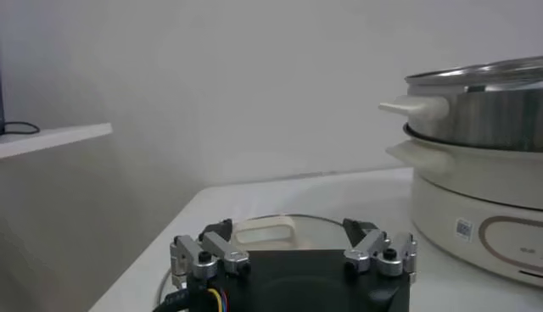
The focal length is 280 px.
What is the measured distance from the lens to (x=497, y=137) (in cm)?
26.0

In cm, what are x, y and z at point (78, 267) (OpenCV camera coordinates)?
(-61.1, 33.9, 86.1)

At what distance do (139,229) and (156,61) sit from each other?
0.47 metres

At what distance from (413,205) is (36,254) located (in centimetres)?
107.5

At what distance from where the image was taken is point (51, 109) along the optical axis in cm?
72.6

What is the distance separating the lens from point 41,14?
66.2 cm

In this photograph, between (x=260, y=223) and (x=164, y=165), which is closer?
(x=260, y=223)

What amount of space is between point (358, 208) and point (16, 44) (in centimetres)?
89.4

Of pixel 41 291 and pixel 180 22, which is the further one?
pixel 41 291

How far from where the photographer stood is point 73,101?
715 millimetres

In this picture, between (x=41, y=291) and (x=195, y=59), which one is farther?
(x=41, y=291)

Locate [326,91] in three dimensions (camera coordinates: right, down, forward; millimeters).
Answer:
(122, -159, 655)

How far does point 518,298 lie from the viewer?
276 mm

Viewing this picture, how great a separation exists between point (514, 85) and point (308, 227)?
1.072ft

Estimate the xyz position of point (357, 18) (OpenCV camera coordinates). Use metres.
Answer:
(0.183, -0.308, 0.607)

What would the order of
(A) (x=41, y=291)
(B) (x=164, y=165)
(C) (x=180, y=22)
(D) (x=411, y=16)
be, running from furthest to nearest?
(A) (x=41, y=291), (B) (x=164, y=165), (C) (x=180, y=22), (D) (x=411, y=16)

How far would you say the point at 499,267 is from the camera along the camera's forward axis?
0.948ft

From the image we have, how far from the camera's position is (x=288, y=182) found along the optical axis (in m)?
0.68

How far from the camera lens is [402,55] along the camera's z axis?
0.62 metres

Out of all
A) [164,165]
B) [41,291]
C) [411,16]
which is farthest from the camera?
[41,291]

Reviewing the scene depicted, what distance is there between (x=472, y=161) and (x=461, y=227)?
0.08 metres

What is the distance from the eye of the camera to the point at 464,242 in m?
0.31

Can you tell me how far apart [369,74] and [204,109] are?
0.40m
